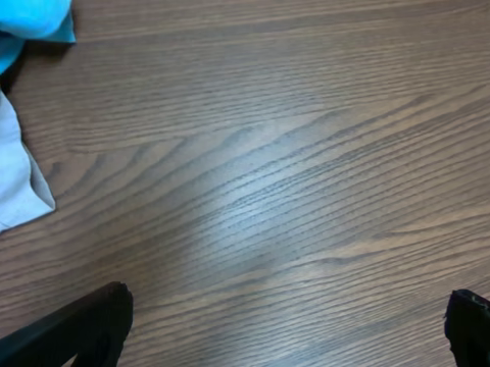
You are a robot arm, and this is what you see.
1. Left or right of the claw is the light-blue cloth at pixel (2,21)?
left
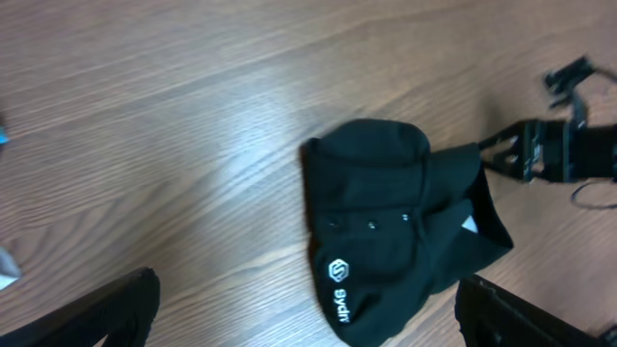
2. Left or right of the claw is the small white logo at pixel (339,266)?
right
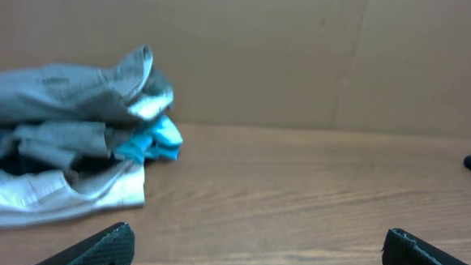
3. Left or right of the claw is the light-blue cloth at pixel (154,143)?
left
